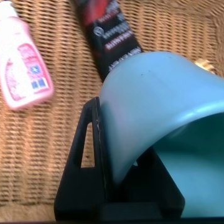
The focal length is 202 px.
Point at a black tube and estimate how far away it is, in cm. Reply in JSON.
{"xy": [107, 28], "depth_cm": 23.9}
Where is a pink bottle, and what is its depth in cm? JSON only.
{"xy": [18, 55], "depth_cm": 21.1}
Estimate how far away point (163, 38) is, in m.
0.301
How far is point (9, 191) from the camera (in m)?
0.227
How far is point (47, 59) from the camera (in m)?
0.252
